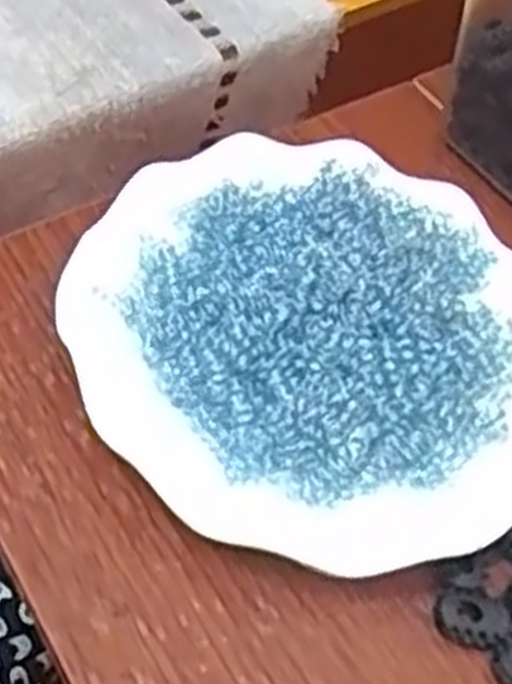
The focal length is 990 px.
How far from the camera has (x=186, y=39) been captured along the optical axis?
52.9cm

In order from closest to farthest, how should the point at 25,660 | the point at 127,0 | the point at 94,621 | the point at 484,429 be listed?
the point at 94,621
the point at 484,429
the point at 25,660
the point at 127,0

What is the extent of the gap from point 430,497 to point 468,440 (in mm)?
26

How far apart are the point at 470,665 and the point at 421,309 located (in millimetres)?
119

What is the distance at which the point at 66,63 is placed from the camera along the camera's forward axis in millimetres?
504

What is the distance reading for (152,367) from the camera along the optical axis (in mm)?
363

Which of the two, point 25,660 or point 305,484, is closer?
point 305,484

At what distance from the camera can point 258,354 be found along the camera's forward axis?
0.365 m

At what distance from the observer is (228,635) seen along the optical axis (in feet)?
1.121

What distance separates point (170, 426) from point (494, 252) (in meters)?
0.157

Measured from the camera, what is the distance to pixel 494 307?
0.409 m

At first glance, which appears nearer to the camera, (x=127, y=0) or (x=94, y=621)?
(x=94, y=621)

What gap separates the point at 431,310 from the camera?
0.383m

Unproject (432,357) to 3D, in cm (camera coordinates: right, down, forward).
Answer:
(6.3, 0.4, 37.7)

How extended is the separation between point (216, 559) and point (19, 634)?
0.128m

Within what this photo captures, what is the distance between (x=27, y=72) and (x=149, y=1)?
9.4 centimetres

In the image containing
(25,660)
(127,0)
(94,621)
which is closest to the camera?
(94,621)

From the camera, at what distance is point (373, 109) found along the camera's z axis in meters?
0.488

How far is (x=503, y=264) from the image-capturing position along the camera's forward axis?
1.373ft

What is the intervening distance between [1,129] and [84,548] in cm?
22.8

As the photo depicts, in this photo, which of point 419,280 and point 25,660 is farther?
point 25,660

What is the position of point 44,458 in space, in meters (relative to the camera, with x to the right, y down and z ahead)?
(-0.076, 0.041, 0.359)

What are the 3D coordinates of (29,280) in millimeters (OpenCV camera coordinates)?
(-93, -25, 400)
